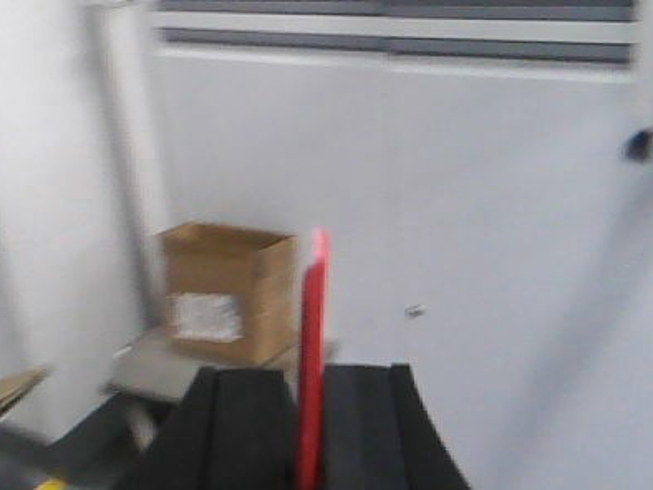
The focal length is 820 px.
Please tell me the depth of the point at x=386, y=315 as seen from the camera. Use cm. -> About 132.0 centimeters.
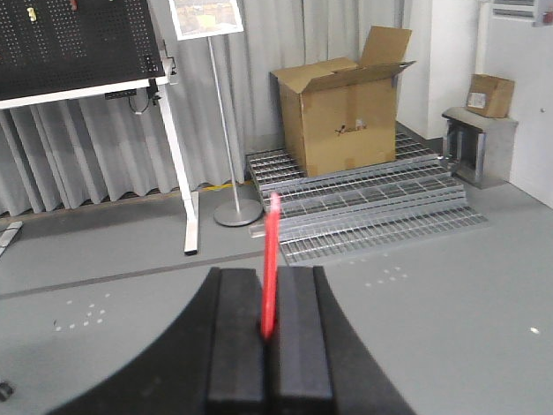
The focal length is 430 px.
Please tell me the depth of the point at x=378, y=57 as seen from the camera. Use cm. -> About 225.0 centimeters.
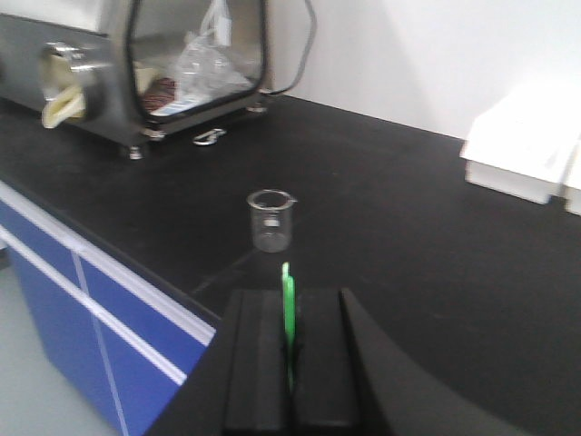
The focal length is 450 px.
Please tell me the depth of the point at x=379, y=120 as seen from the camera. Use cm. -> About 111.9 centimeters.
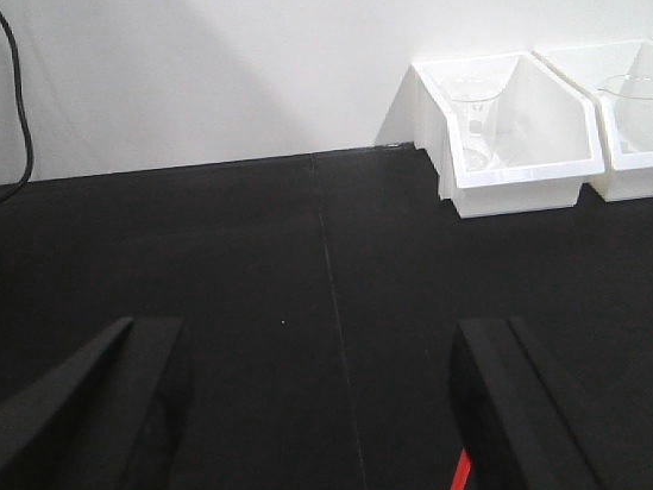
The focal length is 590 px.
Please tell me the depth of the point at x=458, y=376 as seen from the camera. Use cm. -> About 10.7 centimeters.
